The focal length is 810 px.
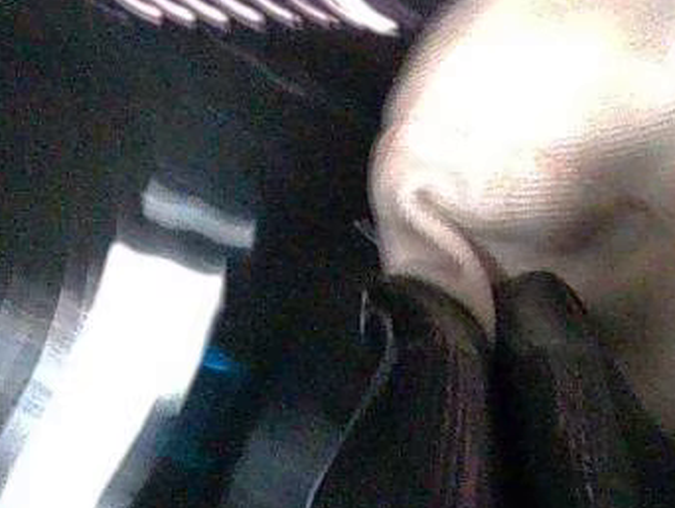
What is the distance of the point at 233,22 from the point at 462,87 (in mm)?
265

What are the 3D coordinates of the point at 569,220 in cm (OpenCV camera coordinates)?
(2.7, -0.4, 9.3)

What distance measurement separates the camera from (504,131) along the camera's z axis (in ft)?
0.317

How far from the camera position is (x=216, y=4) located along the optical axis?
0.346m

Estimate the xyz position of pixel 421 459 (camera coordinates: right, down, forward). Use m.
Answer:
(0.007, 0.016, 0.064)

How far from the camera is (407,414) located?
0.226ft

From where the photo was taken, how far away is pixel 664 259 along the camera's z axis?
9.1cm

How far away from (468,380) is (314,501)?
0.67 inches

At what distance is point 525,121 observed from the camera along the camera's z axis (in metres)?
0.096

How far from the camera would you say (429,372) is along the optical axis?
2.85 inches

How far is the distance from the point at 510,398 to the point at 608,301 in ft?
0.083

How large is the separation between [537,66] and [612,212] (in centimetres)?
2.0

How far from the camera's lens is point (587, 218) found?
9.3 cm

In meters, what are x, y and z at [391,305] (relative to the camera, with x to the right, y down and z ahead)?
(0.006, 0.005, 0.085)

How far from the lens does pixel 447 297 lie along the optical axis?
88 millimetres

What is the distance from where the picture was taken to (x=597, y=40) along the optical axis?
0.309ft

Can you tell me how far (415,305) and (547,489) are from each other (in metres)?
0.027

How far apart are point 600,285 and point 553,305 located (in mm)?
13
